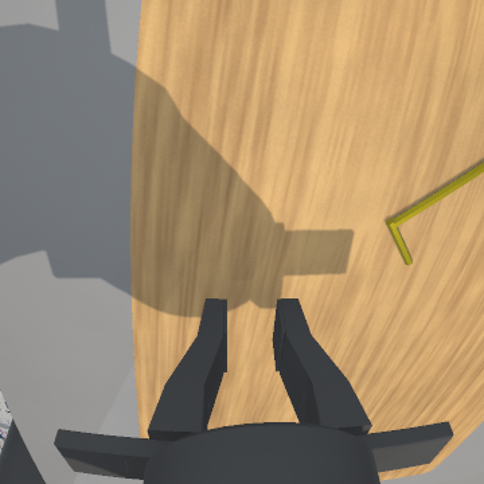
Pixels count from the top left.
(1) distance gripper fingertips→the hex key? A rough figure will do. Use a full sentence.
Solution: The hex key lies roughly 9 centimetres from the fingertips.
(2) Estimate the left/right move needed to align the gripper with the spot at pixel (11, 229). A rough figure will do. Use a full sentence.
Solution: Taken left-right from the claw, the spot at pixel (11, 229) is located 10 centimetres to the left.
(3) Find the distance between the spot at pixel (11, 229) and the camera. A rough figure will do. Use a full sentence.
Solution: Looking through the camera, the spot at pixel (11, 229) is about 14 centimetres away.
